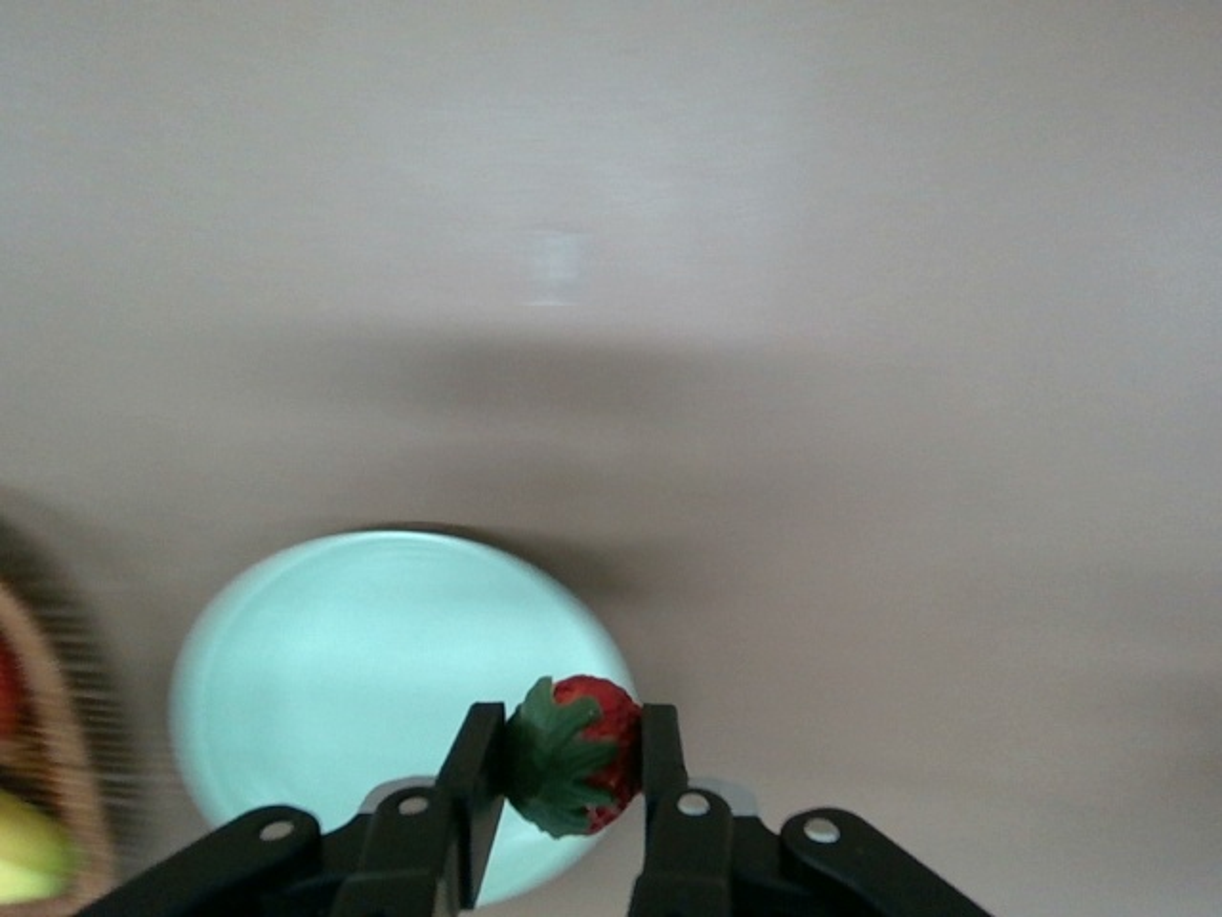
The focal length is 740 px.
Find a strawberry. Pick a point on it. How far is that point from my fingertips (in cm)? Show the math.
Where the fingertips would meet: pixel (570, 746), depth ≈ 16.4 cm
Strawberry: pixel (575, 730), depth ≈ 14.6 cm
Ahead = object depth − fingertip depth = 14.6 − 16.4 = -1.8 cm
Right of the fingertips ≈ 0.2 cm
Down from the fingertips ≈ -1.0 cm
Straight-line distance = √(ahead² + right² + down²) = √((-1.8)² + 0.2² + (-1.0)²) = 2.1 cm
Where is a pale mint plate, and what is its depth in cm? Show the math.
Pixel: (329, 679)
Opposite edges: (176, 751), (549, 578)
Size in the image = √((549 − 176)² + (751 − 578)²) = 411 px
True size ≈ 18.8 cm
Distance = focal length × true size ÷ size in the image = 740 × 18.8 ÷ 411 = 33.8 cm
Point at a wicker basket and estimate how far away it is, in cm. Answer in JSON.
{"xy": [52, 749], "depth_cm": 33.9}
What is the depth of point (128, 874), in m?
0.379
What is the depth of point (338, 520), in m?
0.333
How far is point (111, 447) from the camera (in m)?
0.321
